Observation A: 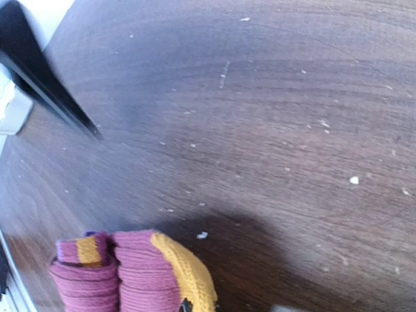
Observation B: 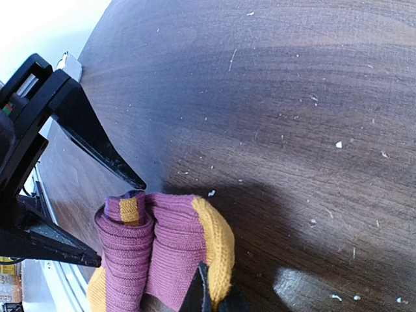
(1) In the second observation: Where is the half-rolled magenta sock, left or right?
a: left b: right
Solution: a: left
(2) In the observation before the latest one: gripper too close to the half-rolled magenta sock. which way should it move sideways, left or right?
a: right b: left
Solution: a: right
